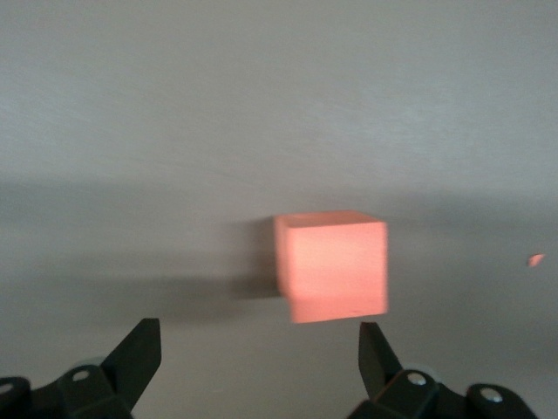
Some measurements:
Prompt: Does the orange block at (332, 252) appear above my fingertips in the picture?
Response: yes

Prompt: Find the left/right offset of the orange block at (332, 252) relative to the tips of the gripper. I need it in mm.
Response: right: 40

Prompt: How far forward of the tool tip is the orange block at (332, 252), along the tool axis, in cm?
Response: 3.6

